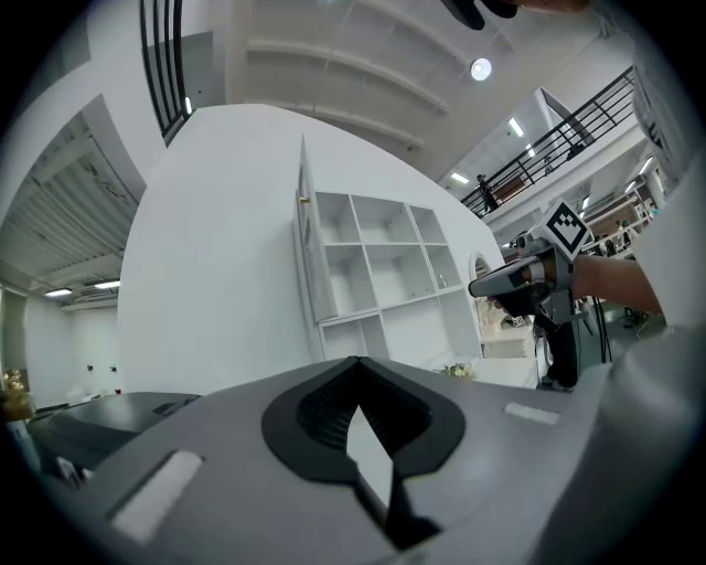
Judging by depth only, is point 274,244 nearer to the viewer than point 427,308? yep
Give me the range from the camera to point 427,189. 1.584m
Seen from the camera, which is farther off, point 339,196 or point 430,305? point 430,305
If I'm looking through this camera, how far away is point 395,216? 1.075m
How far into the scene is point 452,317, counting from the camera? 1.072m
